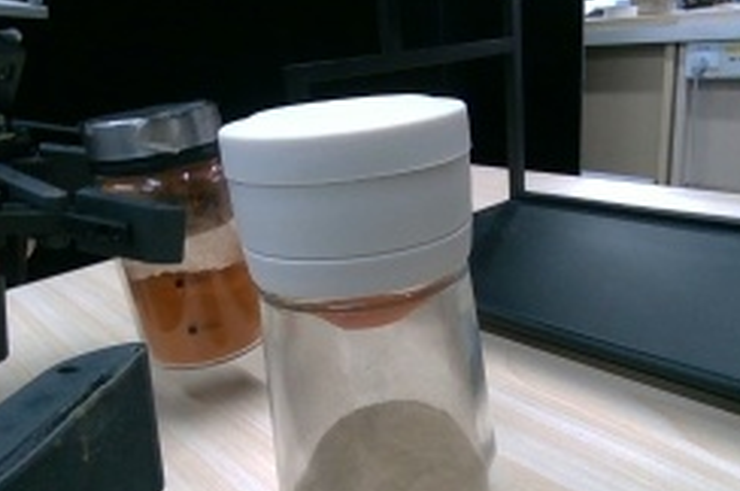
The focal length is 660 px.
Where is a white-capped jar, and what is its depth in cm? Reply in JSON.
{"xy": [380, 334], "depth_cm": 15.2}
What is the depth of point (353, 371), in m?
0.156
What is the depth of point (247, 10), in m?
1.402
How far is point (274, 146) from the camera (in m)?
0.134
